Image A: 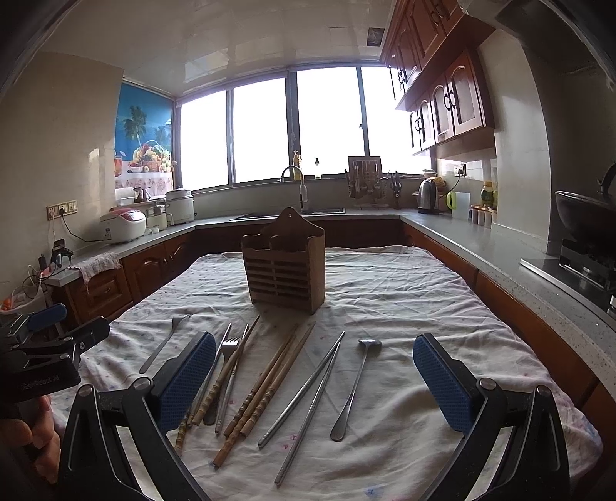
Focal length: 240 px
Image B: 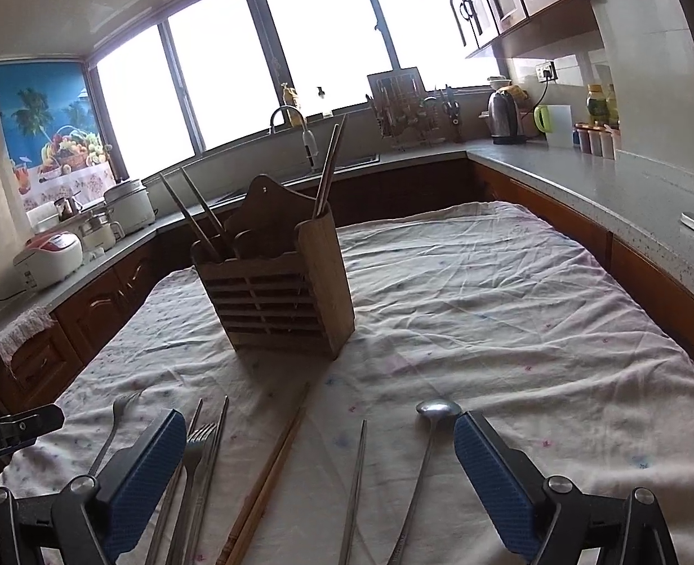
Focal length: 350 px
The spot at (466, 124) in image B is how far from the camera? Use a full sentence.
From where the picture was taken, the spot at (466, 124) in image B is about 1.576 meters away.

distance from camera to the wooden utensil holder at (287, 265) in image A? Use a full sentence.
In camera coordinates, the wooden utensil holder at (287, 265) in image A has a depth of 0.415 meters.

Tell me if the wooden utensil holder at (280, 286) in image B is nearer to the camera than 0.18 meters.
No

